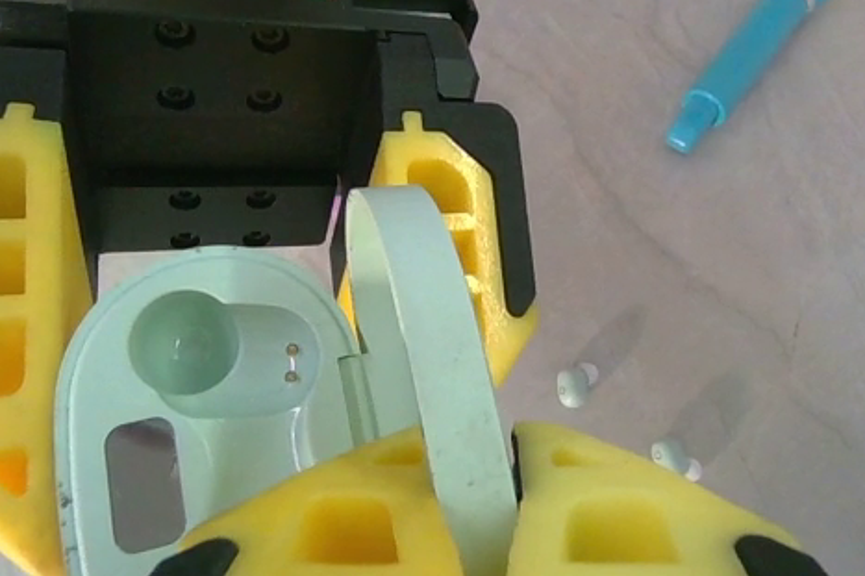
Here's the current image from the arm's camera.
sideways offset of the white-tipped earbud seen at (669, 447) from fingertips = 10.2 centimetres right
the white-tipped earbud seen at (669, 447) forward distance from tips along the gripper's axis = 21.9 centimetres
